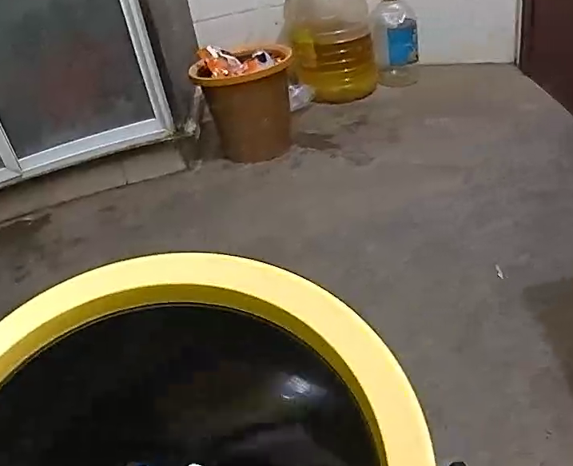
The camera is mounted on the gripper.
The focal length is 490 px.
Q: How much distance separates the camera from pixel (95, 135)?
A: 1.263 metres
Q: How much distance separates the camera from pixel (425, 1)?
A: 1.579 metres
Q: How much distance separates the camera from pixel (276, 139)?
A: 1.310 metres
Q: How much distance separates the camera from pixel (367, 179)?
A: 1.179 metres
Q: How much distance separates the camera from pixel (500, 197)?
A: 1.067 metres
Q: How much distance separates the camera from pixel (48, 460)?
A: 0.257 metres
